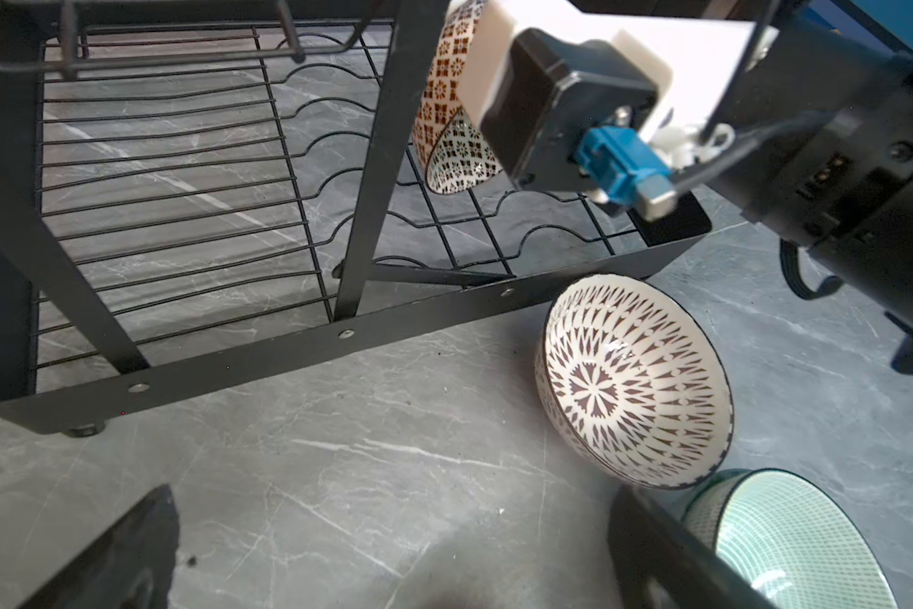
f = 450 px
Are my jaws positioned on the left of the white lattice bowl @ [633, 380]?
Yes.
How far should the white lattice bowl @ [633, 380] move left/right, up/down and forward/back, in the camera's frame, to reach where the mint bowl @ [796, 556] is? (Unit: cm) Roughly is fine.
6 cm to the right, 7 cm down and 5 cm back.
